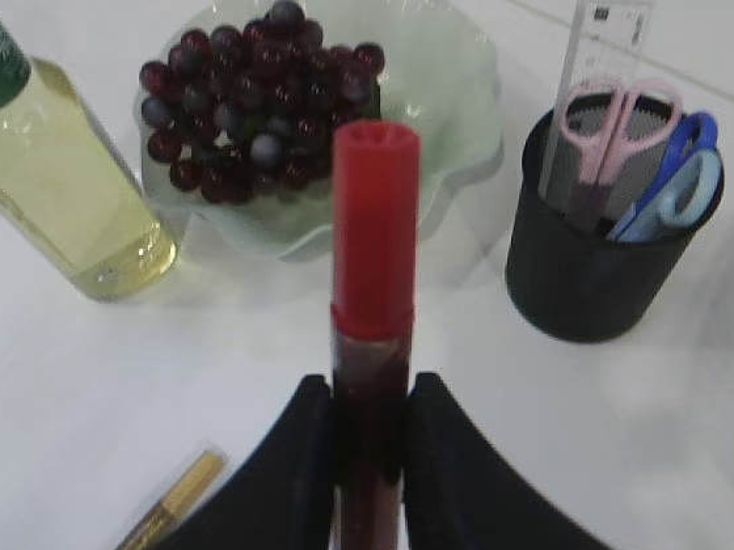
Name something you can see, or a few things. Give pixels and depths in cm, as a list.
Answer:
- scissors (618, 132): 28.7 cm
- red glue stick (371, 297): 9.8 cm
- ruler (594, 67): 26.8 cm

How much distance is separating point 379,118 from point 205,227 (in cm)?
13.1

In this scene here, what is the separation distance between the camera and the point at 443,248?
1.259ft

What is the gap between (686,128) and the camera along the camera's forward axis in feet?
0.89

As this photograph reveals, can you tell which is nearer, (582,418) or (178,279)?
(582,418)

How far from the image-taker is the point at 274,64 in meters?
0.32

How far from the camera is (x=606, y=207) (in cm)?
31.0

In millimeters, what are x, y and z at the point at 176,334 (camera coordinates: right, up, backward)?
(-111, -35, -379)

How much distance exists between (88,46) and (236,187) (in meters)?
0.23

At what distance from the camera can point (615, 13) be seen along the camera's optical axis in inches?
9.97

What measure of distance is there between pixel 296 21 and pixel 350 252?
0.29 m

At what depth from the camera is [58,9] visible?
0.53 metres

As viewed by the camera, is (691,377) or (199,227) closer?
(691,377)

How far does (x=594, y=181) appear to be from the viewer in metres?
0.30

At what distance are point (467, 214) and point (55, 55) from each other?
1.159 ft

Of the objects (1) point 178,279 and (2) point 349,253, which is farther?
(1) point 178,279

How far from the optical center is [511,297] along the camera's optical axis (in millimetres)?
361

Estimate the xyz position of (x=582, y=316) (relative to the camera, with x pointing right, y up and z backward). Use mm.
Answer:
(108, -21, -322)
